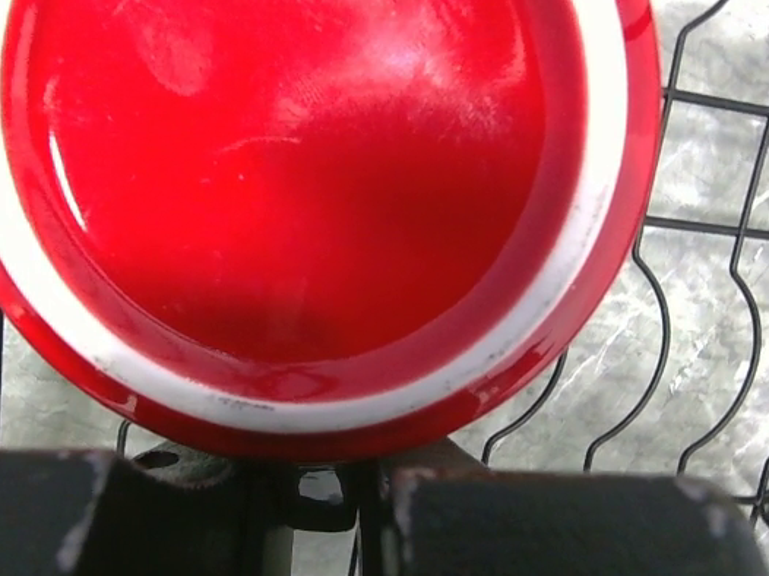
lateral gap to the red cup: 0.2 cm left
